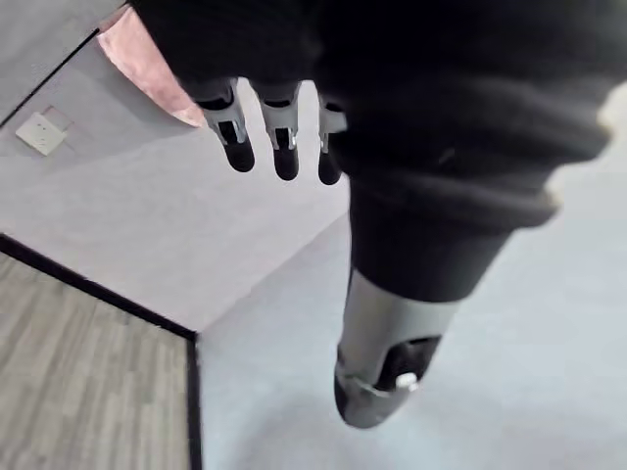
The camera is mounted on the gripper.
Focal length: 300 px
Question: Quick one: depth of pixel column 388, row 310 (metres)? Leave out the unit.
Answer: 0.094

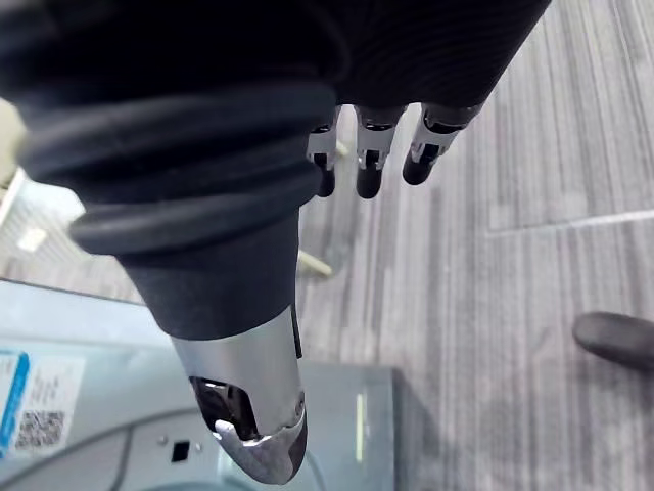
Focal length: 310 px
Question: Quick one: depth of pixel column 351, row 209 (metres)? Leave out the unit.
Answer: 0.773

